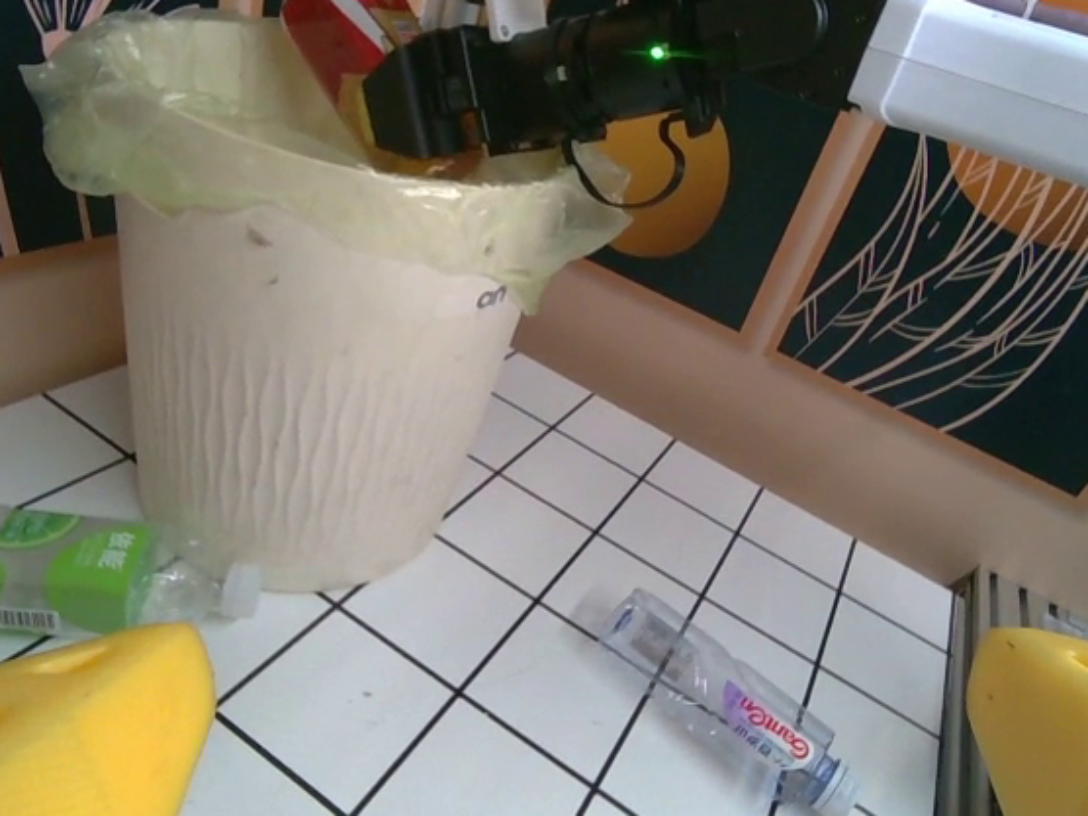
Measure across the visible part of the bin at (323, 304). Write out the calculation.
Physical size ≈ 26.7 cm
Opposite edges: (53, 164), (478, 425)
Apparent size = √((478 - 53)² + (425 - 164)²) = 499 px
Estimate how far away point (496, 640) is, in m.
0.523
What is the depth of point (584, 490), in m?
0.690
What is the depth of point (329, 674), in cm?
46.6
